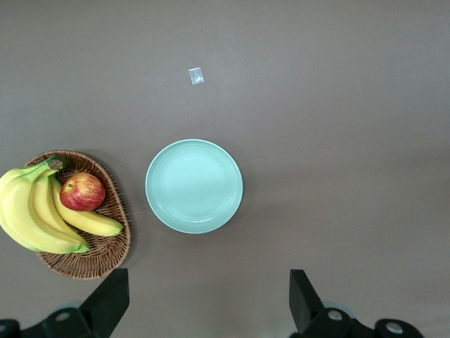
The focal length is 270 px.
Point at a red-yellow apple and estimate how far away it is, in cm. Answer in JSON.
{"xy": [82, 191], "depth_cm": 50.4}
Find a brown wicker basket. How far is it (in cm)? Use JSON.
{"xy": [117, 243], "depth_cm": 58.3}
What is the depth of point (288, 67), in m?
0.542
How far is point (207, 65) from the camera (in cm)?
53.7
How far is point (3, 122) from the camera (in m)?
0.547
